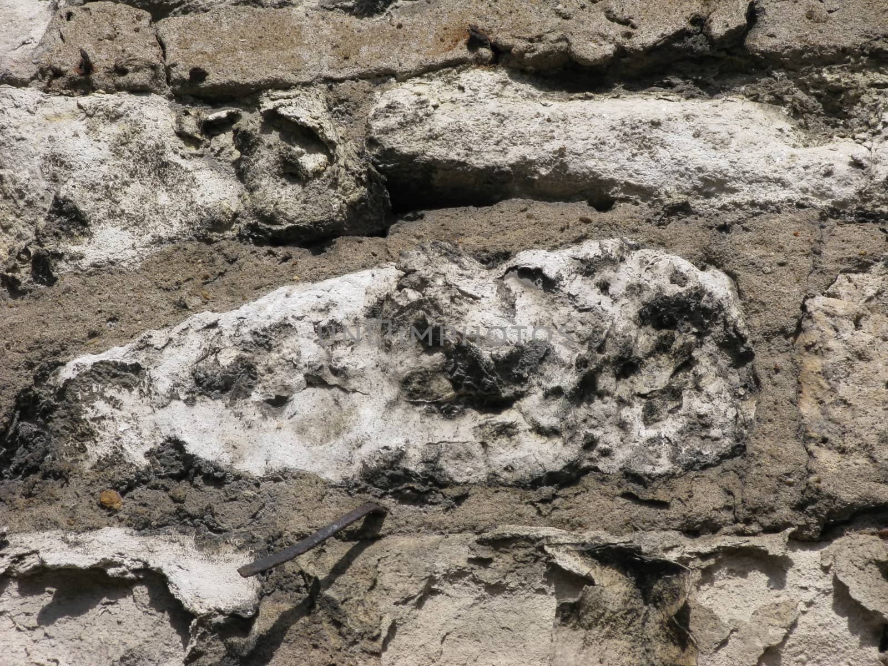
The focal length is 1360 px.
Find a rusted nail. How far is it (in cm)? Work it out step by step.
Pixel: (310, 541)
Edge pixels: (241, 575), (377, 505)
Size in pixels = √((377 - 241)² + (575 - 505)²) = 153 px
Actual size ≈ 8.5 cm
Depth = focal length · actual size / size in pixels = 1360 · 8.5 / 153 = 75.6 cm
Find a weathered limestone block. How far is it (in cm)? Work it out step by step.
Pixel: (444, 384)
Edge pixels: (23, 443), (748, 353)
Size in pixels = √((748 - 23)² + (443 - 353)²) = 731 px
Actual size ≈ 43.4 cm
Depth = focal length · actual size / size in pixels = 1360 · 43.4 / 731 = 80.7 cm
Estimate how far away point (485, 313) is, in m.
0.806
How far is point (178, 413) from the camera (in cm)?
80.7
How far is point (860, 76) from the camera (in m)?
0.853
